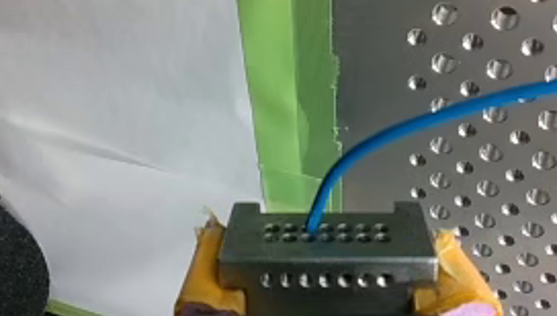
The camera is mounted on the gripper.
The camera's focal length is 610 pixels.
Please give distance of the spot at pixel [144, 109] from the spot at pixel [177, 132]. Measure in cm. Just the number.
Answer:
2.1
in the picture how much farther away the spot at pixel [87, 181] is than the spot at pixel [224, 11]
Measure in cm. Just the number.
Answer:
15.4
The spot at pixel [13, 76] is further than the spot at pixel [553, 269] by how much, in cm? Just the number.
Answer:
10.2
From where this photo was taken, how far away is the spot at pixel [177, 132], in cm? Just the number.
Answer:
33.0
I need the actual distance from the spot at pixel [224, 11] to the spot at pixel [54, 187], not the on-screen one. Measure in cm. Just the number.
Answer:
24.0
